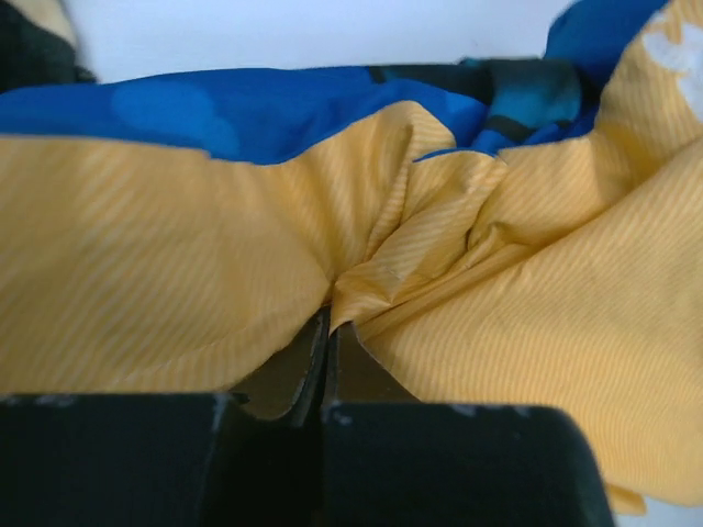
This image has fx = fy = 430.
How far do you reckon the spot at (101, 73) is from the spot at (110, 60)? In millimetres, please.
Roughly 12 mm.
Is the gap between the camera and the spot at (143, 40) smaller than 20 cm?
no
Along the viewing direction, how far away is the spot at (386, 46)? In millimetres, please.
The camera is 390 mm from the spot at (386, 46).
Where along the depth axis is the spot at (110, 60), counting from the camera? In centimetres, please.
32.4 cm or so.
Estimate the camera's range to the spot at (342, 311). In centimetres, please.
The camera is 13.3 cm from the spot at (342, 311).
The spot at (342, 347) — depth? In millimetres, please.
Roughly 105 mm.
